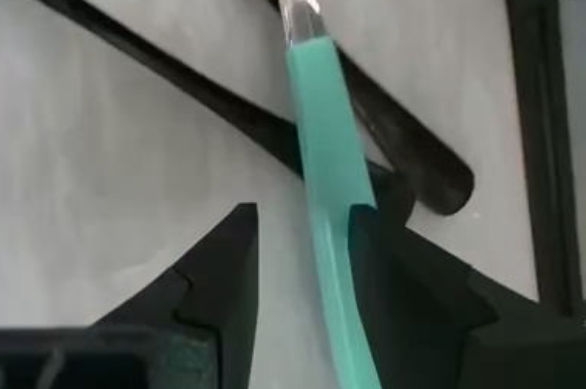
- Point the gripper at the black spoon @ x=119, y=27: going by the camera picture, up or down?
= up
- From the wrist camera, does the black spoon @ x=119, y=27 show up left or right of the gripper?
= left
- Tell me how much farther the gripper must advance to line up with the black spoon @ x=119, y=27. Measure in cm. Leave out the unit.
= 0.8
